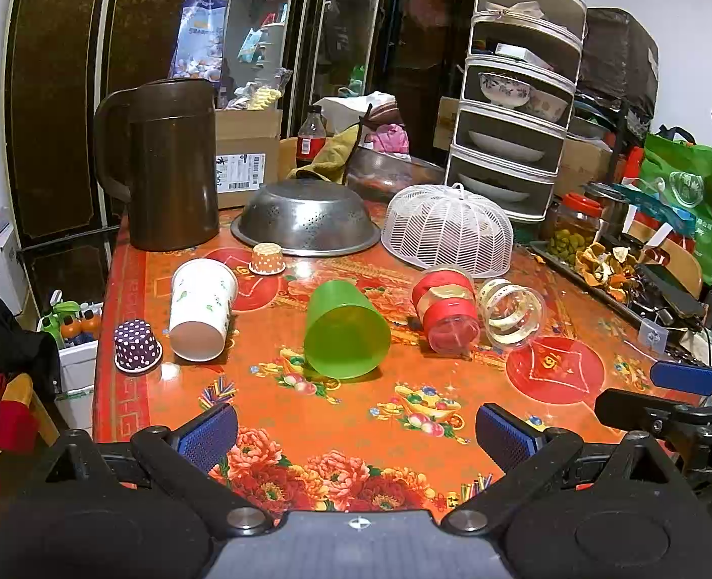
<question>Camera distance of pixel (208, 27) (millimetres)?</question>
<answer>The camera sees pixel (208, 27) at a depth of 810 mm.</answer>
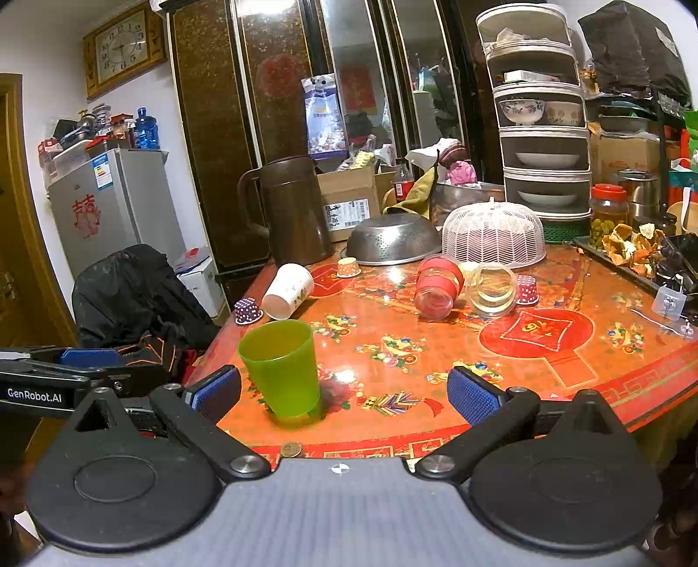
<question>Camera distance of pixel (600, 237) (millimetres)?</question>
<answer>The camera sees pixel (600, 237) at a depth of 495 mm.</answer>
